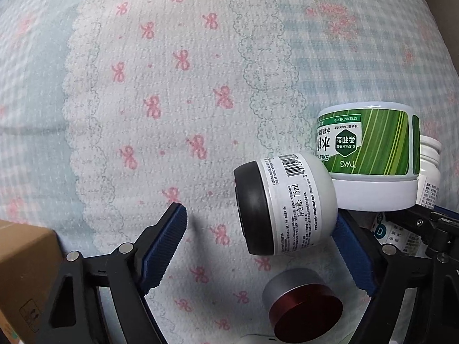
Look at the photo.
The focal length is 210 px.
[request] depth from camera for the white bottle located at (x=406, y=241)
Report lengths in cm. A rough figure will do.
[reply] It's about 12 centimetres away.
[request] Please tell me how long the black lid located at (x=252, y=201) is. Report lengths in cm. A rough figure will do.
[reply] It comes to about 5 centimetres.
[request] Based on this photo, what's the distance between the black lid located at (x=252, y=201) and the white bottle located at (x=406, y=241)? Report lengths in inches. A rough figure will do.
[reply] Close to 5 inches.
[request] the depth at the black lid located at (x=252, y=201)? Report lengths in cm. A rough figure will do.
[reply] Approximately 9 centimetres.
